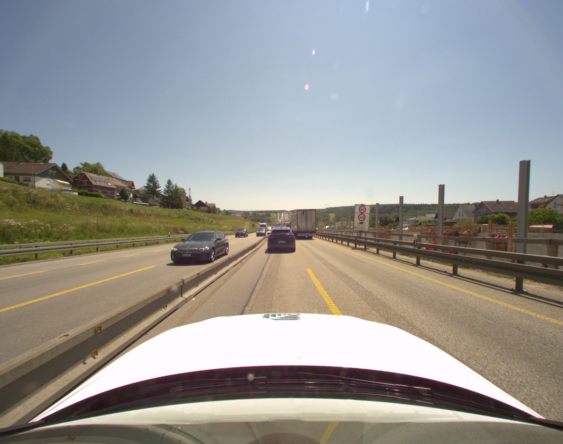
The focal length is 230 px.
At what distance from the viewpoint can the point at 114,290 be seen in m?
5.74

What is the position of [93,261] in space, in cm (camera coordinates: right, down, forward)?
(-946, 199, 1138)

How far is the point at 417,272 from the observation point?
7.74 m

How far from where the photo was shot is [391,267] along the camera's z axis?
8.75m

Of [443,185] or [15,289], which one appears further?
[443,185]

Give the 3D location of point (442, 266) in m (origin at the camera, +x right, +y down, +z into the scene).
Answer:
(6.22, 1.71, 8.88)

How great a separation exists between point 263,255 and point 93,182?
90540mm

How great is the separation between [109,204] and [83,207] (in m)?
13.1

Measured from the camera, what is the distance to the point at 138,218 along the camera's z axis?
63760mm

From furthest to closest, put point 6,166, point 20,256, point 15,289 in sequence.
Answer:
point 6,166 > point 20,256 > point 15,289

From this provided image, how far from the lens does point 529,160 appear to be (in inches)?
385

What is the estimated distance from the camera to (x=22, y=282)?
6.75m

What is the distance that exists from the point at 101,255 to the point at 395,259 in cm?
1704

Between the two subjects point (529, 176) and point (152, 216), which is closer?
point (529, 176)

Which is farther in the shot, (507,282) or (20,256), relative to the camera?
(20,256)

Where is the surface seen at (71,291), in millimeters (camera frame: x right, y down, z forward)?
(-5336, 1747, 5710)

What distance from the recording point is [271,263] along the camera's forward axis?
32.8 ft

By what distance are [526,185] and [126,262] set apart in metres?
18.4

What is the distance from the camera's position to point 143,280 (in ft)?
22.7

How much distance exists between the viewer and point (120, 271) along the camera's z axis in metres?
8.46

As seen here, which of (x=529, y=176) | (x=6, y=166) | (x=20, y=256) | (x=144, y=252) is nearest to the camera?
(x=529, y=176)

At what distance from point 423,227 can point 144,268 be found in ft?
169

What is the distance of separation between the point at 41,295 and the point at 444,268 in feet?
39.8
